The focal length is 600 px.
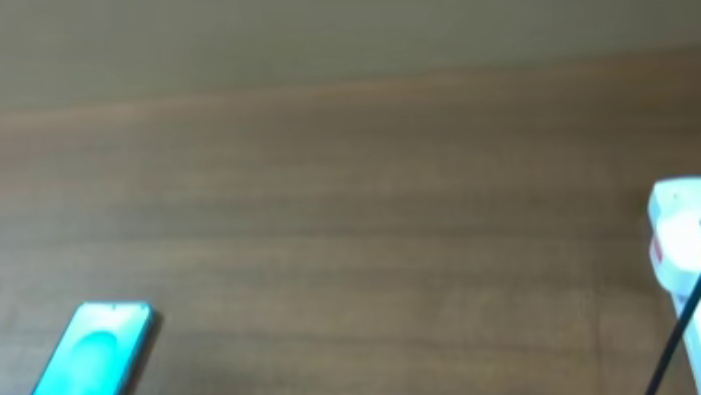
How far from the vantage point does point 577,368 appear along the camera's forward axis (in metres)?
0.37

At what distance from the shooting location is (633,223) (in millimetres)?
450

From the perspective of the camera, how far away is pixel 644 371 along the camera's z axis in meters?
0.36

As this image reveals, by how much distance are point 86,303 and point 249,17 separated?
1.088 ft

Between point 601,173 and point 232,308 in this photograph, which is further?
point 601,173

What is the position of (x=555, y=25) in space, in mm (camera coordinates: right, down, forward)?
(195, -165, 605)

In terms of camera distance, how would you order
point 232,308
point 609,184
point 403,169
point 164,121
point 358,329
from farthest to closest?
point 164,121, point 403,169, point 609,184, point 232,308, point 358,329

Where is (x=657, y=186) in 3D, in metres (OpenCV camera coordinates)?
(0.214, -0.007, 0.440)

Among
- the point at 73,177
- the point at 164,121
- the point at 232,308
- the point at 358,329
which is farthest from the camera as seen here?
the point at 164,121

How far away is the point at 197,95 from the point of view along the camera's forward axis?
0.69 metres

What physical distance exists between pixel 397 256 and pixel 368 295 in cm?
4.2

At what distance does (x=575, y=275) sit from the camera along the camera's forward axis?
0.42 m

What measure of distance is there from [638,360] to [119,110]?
589 millimetres

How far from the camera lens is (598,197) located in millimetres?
474

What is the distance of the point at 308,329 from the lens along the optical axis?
0.42m

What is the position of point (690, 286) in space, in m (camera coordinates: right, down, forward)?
(0.195, 0.052, 0.358)

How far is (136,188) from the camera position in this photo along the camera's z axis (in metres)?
0.58

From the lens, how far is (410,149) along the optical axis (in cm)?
55.5

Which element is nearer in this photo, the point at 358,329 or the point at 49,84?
the point at 358,329

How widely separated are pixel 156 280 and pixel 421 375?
9.07 inches

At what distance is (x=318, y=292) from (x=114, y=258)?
0.19 m

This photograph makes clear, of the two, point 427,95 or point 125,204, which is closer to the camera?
point 125,204

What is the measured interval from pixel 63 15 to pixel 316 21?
0.909 ft
